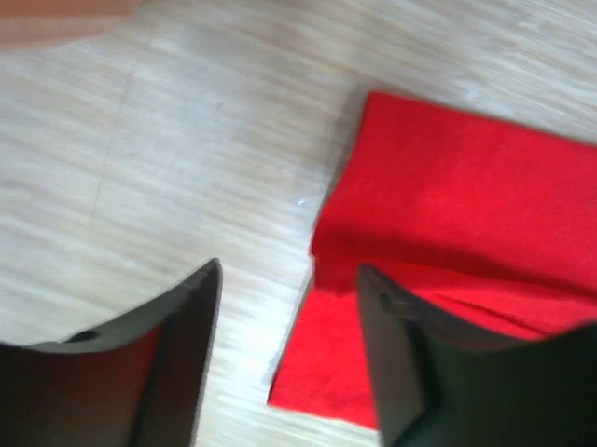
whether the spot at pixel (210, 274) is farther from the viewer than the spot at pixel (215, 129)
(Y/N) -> N
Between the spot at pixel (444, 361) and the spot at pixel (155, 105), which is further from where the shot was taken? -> spot at pixel (155, 105)
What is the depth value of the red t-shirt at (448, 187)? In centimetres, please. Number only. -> 18.6
